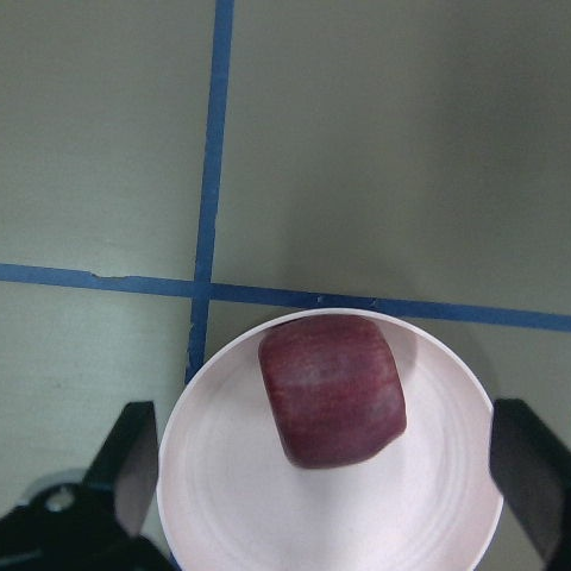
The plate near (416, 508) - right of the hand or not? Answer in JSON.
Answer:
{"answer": true}
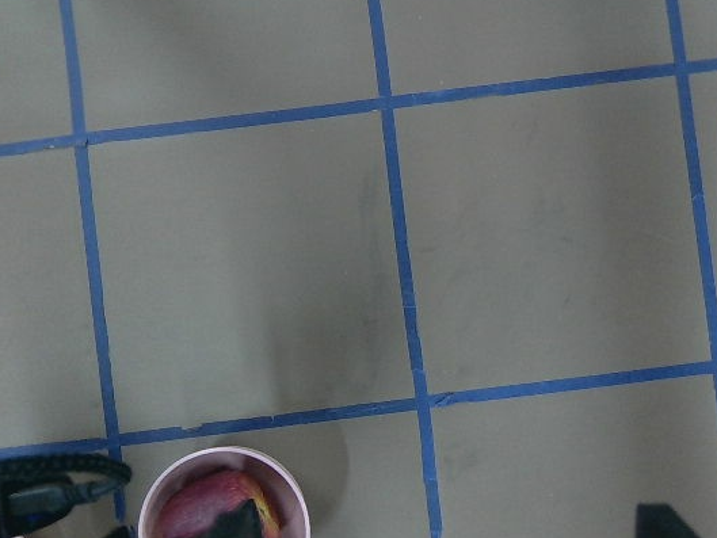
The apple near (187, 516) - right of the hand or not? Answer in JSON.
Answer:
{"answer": false}
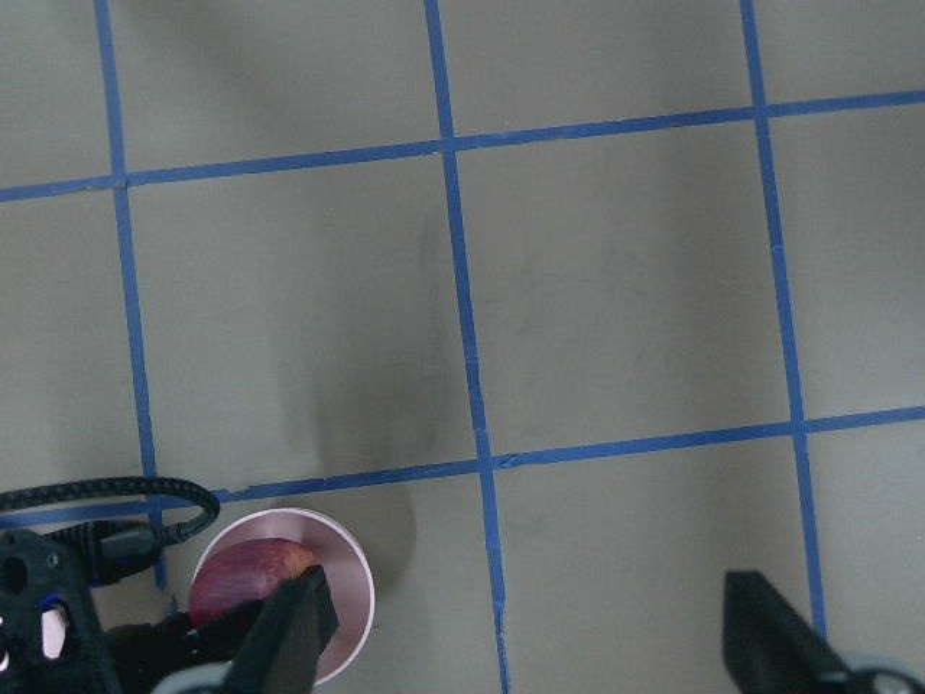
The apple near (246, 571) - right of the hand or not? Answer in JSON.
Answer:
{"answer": false}
